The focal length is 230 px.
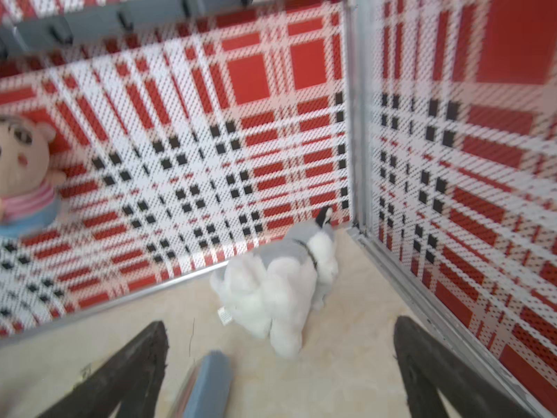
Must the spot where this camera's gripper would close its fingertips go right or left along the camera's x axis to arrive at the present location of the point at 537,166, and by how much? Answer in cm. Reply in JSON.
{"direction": "right", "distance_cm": 25.1}

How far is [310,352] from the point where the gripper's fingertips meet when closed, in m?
0.31

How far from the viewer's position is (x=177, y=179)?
48.1 centimetres

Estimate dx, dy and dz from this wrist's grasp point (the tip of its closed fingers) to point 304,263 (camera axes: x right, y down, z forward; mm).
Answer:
(40, 30, 274)

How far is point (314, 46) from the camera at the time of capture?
421 mm

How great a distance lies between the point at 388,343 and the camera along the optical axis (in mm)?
351

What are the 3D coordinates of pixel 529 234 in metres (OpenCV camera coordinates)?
(0.265, 0.026, 0.249)

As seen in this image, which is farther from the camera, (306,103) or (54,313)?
(54,313)

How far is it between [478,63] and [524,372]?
1.149 feet

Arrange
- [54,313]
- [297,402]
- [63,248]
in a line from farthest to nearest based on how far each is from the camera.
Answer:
[54,313] → [63,248] → [297,402]

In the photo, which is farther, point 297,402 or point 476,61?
point 297,402

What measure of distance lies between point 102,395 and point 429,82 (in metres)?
0.42

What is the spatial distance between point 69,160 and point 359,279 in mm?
572

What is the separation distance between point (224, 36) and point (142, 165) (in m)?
0.27

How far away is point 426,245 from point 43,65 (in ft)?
2.19

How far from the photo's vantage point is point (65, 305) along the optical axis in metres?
0.55

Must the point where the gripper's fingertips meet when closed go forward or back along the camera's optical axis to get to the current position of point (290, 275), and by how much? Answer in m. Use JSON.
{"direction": "forward", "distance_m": 0.235}

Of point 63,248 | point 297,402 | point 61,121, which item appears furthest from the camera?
point 63,248

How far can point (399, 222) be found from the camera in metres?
0.46

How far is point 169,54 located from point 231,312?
0.40m

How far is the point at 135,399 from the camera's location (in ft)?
0.27

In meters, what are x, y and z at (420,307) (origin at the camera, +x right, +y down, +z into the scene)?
(0.242, 0.156, 0.402)

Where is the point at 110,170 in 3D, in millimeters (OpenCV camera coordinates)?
(-320, -69, 442)

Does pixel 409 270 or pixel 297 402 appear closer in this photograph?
pixel 297 402

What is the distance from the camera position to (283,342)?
1.106 ft

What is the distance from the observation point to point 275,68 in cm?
42.2

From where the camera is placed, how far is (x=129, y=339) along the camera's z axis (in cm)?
43.8
